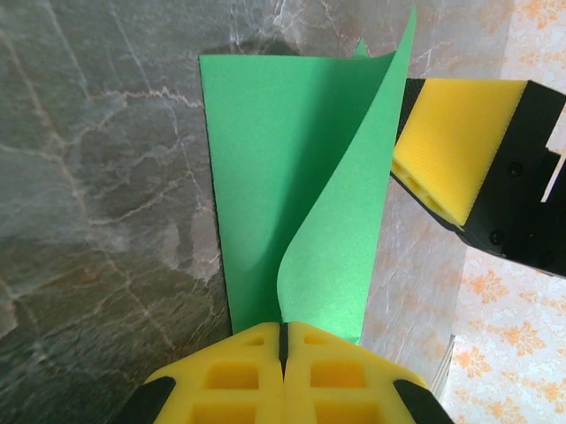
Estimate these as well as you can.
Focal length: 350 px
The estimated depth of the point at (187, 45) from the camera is 0.07 metres.
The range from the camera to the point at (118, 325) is 0.07 metres.
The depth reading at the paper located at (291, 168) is 0.09 metres.
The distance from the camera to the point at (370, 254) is 0.12 metres.
